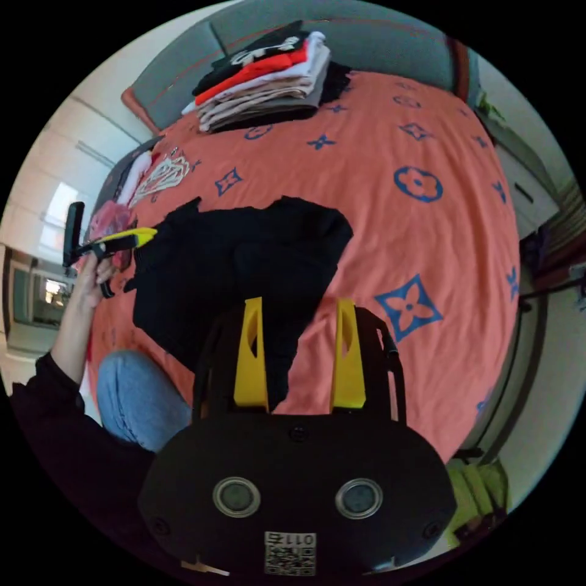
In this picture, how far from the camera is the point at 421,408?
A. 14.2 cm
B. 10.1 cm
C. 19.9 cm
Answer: A
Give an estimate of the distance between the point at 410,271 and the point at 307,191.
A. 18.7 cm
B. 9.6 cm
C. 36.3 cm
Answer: A
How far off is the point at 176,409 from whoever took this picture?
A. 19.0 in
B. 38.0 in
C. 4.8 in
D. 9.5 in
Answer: D
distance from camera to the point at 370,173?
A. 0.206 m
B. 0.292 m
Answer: A
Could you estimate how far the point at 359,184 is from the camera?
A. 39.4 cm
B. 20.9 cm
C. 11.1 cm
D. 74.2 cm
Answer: B
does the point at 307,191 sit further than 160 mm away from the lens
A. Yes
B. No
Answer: A
